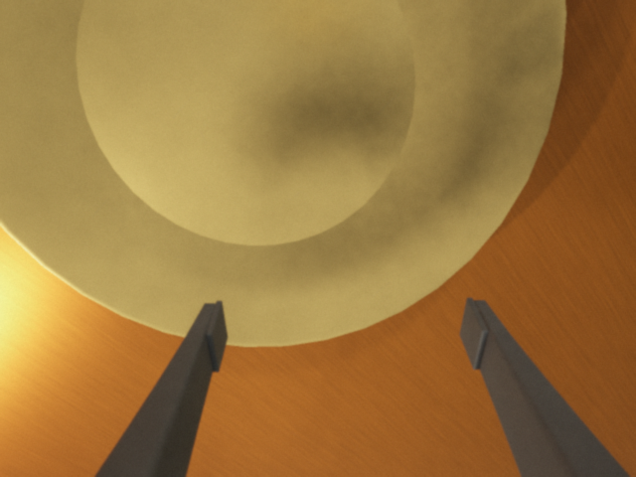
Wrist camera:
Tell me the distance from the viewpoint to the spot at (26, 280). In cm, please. 24.8 cm.
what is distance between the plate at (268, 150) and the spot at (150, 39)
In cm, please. 6.9 cm.
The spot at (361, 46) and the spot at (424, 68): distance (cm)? 3.0 cm.
